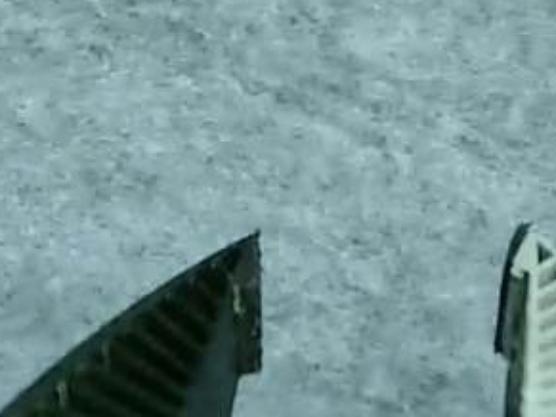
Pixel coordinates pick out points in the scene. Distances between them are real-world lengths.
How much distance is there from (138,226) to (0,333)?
30mm

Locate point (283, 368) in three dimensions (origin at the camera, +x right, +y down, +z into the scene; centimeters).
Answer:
(0.1, 2.8, 15.6)

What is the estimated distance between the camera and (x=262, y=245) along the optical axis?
0.154 meters

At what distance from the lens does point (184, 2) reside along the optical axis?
0.151 m

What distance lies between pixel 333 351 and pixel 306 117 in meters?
0.042

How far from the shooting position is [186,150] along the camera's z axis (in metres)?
0.153

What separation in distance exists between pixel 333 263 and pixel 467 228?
0.025m

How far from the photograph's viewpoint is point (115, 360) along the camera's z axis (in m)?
0.103

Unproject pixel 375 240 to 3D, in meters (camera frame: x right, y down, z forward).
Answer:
(0.017, 0.006, 0.155)

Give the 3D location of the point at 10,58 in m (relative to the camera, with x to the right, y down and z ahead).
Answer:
(-0.047, -0.026, 0.151)

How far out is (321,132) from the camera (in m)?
0.153

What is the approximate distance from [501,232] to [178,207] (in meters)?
0.058

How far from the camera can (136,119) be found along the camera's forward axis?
152 mm

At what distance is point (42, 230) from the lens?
0.153 m

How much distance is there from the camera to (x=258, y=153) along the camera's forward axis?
15.3 cm

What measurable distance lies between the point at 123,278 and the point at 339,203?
1.58 inches

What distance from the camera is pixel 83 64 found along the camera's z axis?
5.96 inches

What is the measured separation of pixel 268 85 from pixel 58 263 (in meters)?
0.048
